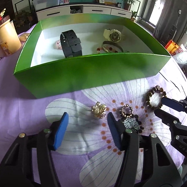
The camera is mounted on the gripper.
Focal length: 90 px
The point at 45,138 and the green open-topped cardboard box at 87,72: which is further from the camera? the green open-topped cardboard box at 87,72
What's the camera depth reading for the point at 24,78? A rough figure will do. 8 cm
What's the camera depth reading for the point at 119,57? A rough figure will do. 10 cm
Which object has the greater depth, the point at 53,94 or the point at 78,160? the point at 53,94
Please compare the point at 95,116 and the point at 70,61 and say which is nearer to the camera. the point at 70,61
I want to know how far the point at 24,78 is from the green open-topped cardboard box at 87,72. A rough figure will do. 8 cm
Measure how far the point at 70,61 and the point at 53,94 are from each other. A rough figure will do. 7 cm
